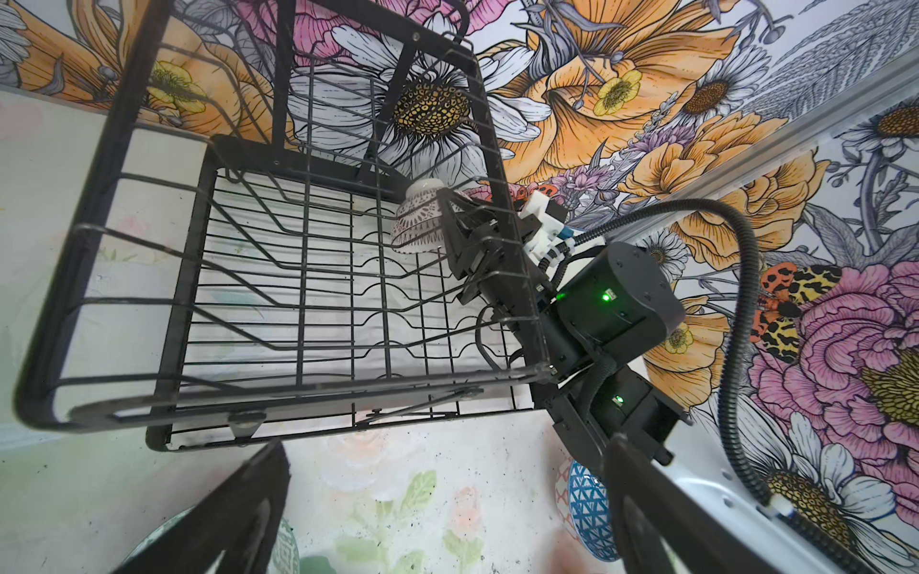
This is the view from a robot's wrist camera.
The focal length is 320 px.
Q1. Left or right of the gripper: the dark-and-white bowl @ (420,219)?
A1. left

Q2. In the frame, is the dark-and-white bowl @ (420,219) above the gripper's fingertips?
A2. yes

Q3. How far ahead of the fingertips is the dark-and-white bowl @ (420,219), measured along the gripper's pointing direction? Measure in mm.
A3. 274 millimetres

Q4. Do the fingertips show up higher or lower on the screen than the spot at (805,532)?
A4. higher

